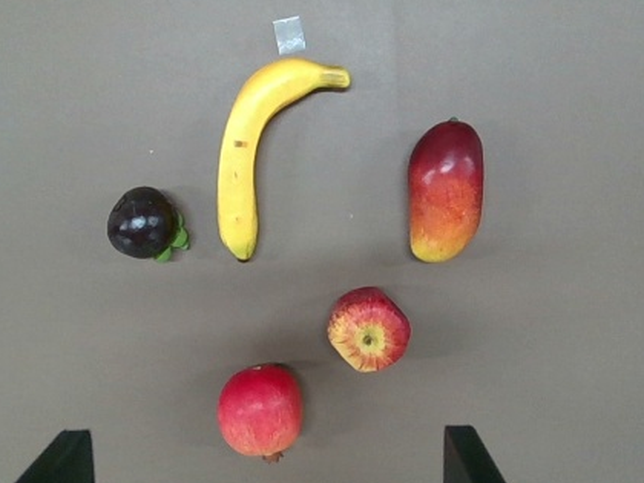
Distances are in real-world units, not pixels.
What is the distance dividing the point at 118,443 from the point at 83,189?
0.254m

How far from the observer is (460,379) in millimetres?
572

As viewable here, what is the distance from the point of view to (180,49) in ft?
1.704

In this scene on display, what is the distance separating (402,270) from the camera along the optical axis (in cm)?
55.4

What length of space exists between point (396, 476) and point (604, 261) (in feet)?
0.935

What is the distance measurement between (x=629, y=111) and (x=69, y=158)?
0.505 metres

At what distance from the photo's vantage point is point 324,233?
549 mm

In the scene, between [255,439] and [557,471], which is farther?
[557,471]

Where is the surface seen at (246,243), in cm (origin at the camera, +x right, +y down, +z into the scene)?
(-6.7, 0.1, 52.1)

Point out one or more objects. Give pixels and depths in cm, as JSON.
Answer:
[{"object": "small grey tag", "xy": [292, 36], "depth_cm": 51.6}]

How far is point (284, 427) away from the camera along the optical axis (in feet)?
1.693

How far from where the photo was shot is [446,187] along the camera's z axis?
1.582 ft

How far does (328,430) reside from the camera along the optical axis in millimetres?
584

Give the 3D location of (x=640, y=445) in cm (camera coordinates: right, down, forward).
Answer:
(30.5, 19.5, 58.0)

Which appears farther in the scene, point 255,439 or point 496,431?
point 496,431

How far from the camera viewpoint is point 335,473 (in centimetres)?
59.2

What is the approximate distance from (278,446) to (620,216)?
1.205 feet
